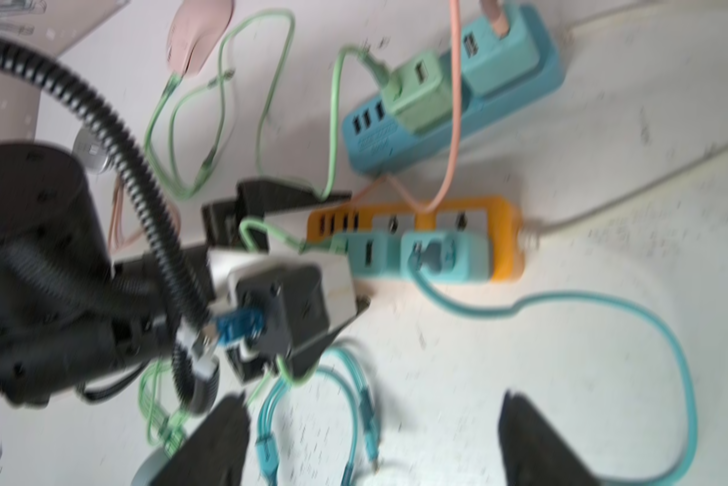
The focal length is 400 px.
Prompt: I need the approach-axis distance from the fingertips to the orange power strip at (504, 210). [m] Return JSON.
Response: {"estimate_m": 0.141}

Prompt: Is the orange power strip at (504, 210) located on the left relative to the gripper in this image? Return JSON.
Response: {"estimate": false}

